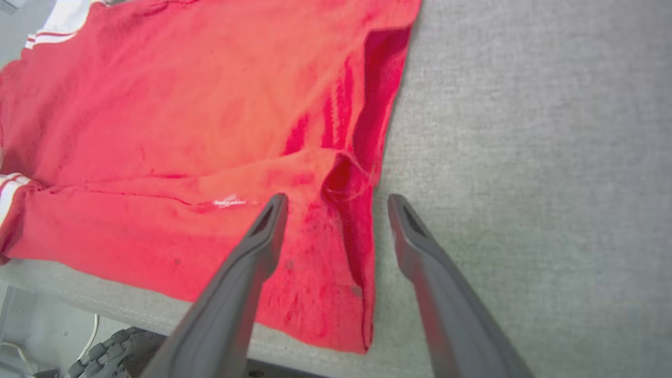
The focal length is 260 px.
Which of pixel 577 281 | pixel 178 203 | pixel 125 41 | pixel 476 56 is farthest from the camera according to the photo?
pixel 125 41

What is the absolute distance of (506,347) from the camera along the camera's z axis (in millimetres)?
54

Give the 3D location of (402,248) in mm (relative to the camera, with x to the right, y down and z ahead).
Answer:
(23, 21, 86)

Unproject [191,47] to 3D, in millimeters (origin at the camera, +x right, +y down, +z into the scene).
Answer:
(-103, -99, 183)

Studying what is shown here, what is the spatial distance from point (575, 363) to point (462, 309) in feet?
0.295

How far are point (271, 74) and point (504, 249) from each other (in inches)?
6.05

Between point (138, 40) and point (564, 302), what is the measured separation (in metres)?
0.324

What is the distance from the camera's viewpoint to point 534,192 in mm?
113

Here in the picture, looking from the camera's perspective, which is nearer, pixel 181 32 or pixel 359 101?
pixel 359 101

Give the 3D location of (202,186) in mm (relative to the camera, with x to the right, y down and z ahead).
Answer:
(-81, 1, 157)

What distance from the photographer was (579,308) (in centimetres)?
10.2

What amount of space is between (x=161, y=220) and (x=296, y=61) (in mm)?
128

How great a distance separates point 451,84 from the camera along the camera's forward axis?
0.425 ft

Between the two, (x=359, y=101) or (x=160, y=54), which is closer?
(x=359, y=101)

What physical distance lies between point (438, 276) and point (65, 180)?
0.280m

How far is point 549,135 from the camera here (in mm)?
114

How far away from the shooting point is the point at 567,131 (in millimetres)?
112

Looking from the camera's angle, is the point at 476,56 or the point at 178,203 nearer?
the point at 476,56

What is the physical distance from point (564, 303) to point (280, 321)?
132mm

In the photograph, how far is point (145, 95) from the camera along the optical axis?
188 mm

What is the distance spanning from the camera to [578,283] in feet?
0.339

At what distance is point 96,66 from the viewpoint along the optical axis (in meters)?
0.209

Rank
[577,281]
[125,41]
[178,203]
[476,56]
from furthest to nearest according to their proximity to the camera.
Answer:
[125,41]
[178,203]
[476,56]
[577,281]
